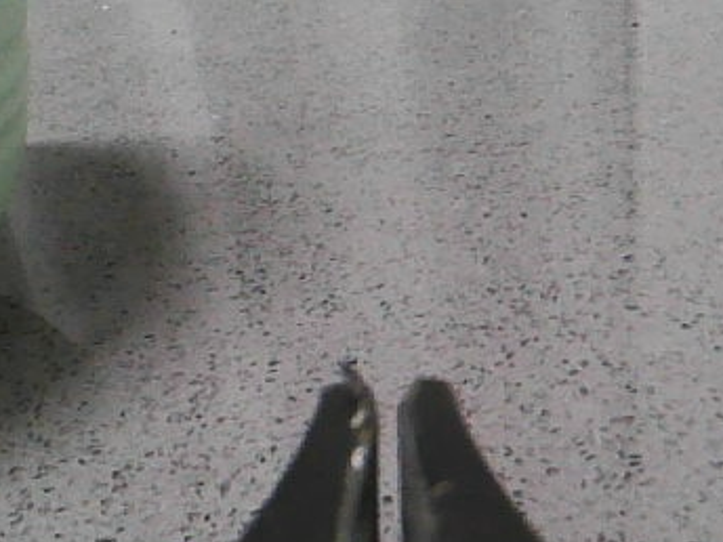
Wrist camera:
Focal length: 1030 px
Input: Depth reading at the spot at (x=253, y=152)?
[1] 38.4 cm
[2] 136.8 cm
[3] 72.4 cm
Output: 1
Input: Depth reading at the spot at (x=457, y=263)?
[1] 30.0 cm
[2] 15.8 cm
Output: 1
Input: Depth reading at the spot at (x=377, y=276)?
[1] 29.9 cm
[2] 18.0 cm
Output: 1
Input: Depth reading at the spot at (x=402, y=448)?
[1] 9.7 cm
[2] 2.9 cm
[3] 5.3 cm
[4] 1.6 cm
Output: 1
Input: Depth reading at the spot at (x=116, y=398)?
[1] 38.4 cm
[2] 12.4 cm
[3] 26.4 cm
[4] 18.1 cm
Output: 3
